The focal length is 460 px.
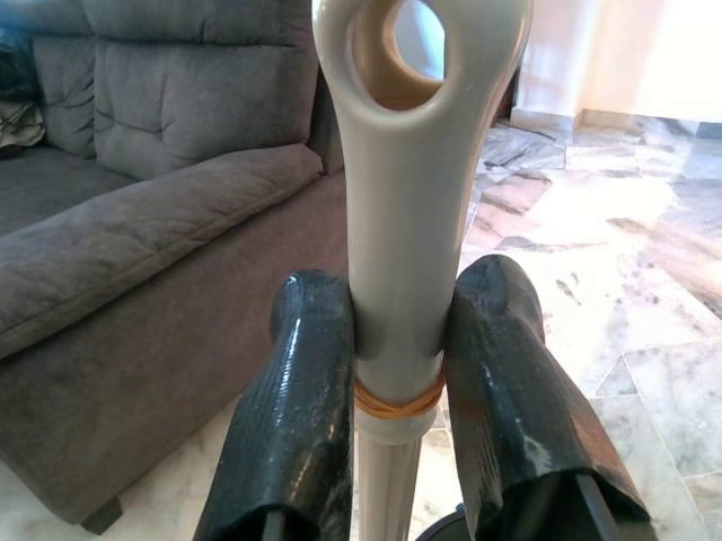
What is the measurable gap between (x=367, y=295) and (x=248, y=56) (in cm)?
87.0

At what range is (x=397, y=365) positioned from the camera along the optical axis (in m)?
0.09

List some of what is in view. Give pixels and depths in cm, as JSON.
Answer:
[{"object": "broom handle", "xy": [404, 203], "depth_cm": 7.1}]

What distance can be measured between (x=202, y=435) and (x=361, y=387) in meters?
0.99

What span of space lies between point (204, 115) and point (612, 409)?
102.0 centimetres

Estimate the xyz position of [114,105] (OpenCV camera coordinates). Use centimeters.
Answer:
(-60.4, -39.3, 112.8)

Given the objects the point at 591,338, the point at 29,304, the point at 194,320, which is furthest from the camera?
the point at 591,338

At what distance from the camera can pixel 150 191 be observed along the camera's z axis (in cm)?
77.1

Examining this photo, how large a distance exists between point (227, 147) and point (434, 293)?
0.88 meters

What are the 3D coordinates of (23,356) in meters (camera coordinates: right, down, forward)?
(-0.408, 0.110, 0.556)

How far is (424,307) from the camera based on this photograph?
0.277 ft

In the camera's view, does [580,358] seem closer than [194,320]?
No

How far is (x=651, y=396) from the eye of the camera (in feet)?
3.23

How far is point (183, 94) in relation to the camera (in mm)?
924

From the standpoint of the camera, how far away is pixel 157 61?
3.240 feet

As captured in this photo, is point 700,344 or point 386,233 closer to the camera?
point 386,233

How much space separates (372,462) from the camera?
0.12 meters

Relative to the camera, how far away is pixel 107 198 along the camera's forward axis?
76.1 centimetres
